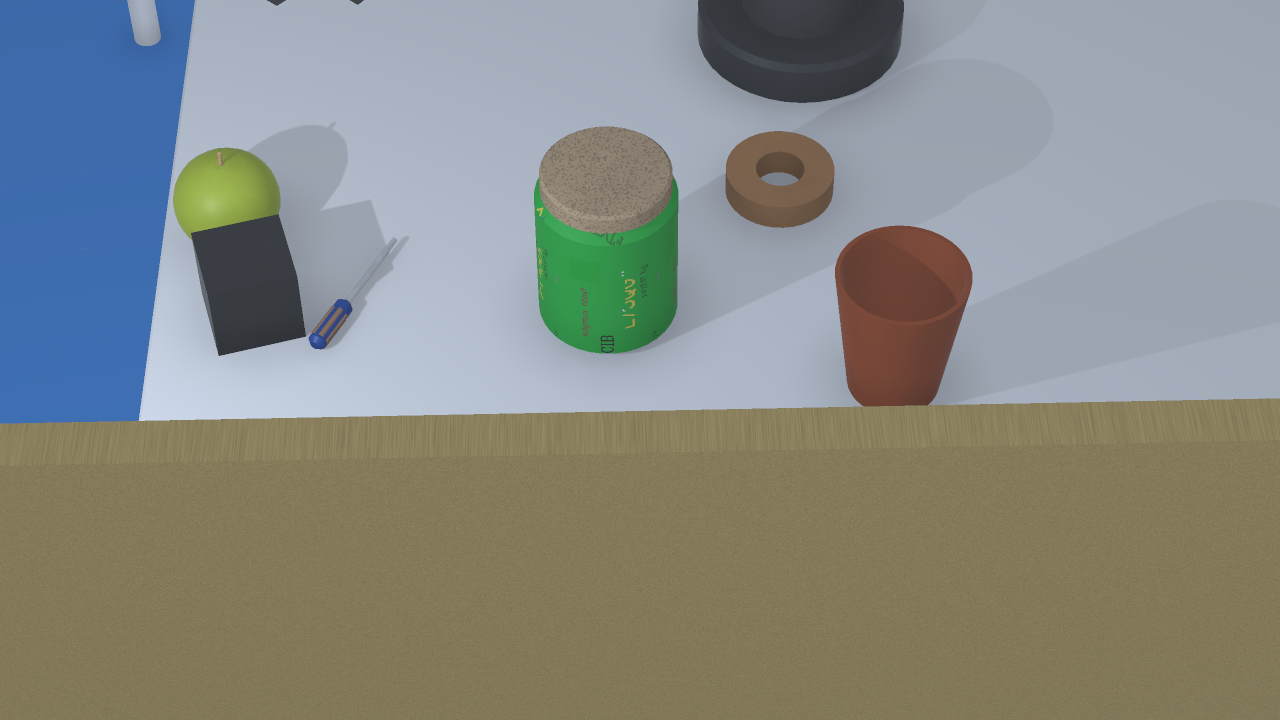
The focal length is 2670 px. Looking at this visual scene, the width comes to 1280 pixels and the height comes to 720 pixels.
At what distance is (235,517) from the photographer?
99.1cm

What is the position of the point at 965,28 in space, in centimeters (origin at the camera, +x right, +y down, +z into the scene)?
(22.8, -23.2, 187.0)

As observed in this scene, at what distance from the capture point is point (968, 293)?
157.1 centimetres

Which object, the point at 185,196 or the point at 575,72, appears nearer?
the point at 185,196

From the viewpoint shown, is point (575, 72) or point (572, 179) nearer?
point (572, 179)

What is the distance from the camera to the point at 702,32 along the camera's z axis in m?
1.836

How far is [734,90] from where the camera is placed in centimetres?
182.9

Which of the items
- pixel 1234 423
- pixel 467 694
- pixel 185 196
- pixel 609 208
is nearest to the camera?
pixel 1234 423

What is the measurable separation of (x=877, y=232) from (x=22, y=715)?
2.261ft

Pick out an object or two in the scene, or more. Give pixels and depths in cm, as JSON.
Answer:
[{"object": "block", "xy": [249, 284], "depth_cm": 163.3}]

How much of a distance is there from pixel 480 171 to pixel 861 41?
0.274 m

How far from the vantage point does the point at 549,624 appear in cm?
104.6

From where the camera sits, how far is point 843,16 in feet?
5.938

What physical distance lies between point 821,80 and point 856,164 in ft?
0.215

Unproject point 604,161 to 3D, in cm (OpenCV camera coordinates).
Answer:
(-2.1, -12.0, 160.8)

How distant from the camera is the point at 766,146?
1765 millimetres

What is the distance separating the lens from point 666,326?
167.2 centimetres

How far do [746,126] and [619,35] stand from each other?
0.415 ft
